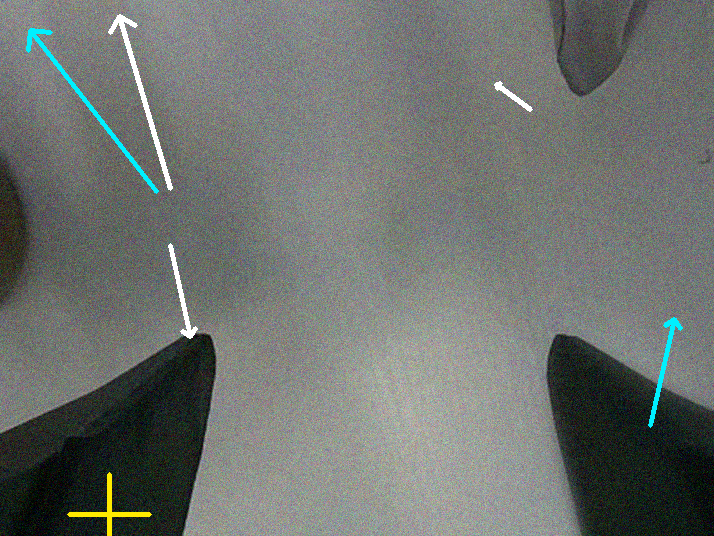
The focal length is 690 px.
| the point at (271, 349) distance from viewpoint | 33 centimeters |
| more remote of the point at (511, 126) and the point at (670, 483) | The point at (511, 126) |
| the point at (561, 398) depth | 14 centimeters |
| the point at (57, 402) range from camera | 39 centimeters |
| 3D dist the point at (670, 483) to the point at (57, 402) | 37 centimeters |
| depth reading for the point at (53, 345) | 38 centimeters |
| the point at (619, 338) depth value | 27 centimeters |
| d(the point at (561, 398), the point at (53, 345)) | 32 centimeters |
